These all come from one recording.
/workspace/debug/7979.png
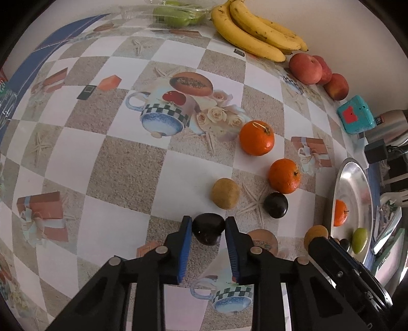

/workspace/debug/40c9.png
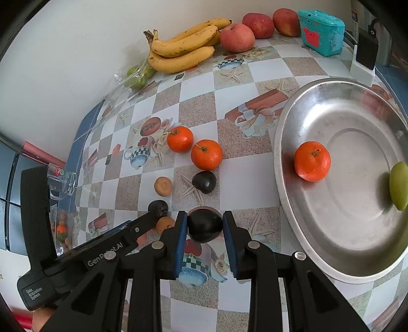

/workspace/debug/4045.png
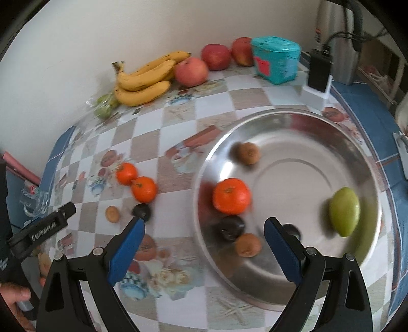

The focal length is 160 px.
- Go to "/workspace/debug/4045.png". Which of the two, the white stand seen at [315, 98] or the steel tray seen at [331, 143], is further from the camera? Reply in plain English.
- The white stand, I'd say.
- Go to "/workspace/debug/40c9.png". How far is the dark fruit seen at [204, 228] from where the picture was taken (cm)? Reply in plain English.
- About 10.8 cm from the camera.
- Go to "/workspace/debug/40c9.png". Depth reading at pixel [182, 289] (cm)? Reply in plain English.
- It's 15.6 cm away.
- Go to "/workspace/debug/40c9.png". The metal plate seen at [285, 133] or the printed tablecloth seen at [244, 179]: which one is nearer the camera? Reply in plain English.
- The metal plate, I think.
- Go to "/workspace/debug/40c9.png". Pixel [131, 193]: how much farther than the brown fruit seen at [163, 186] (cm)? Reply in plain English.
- That's about 5.0 cm.
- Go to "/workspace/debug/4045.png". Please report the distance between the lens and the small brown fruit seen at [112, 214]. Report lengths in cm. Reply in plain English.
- 19.9 cm or so.
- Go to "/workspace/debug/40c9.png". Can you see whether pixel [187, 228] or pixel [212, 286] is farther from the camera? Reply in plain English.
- Pixel [212, 286] lies farther out.
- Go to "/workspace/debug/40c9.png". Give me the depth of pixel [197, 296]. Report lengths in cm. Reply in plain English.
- The camera is 14.7 cm from pixel [197, 296].
